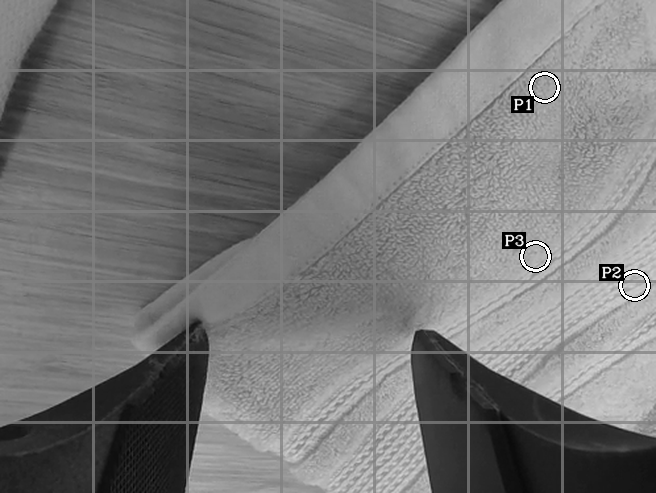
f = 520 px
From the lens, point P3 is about 0.173m away.
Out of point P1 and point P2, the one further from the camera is point P2.
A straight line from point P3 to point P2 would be 0.045m long.
